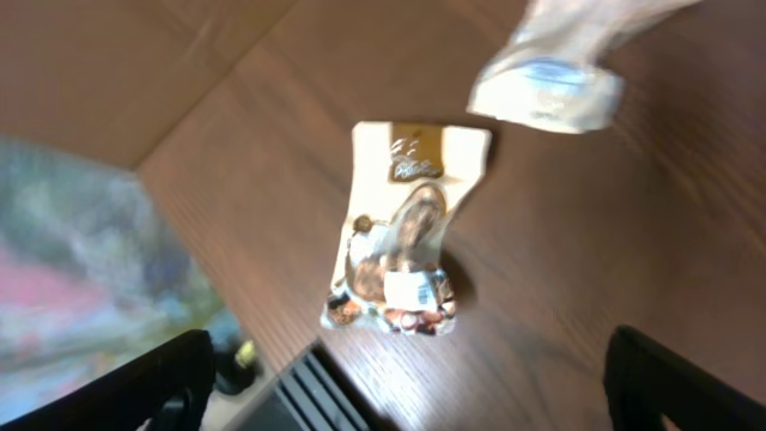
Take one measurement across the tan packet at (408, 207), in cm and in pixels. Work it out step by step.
Physical size ≈ 21.6 cm
Edge pixels: (388, 331), (423, 125)
Size in the image = √((423 − 388)² + (331 − 125)²) = 209 px
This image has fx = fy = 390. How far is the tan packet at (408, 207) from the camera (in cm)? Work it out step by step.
Distance = focal length × physical size / size in the image = 390 × 21.6 / 209 = 40.3 cm
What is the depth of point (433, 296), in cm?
36.9
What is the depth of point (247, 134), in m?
0.500
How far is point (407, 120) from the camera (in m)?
0.451
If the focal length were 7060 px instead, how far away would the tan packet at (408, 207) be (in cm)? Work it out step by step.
Distance = focal length × physical size / size in the image = 7060 × 21.6 / 209 = 729.6 cm
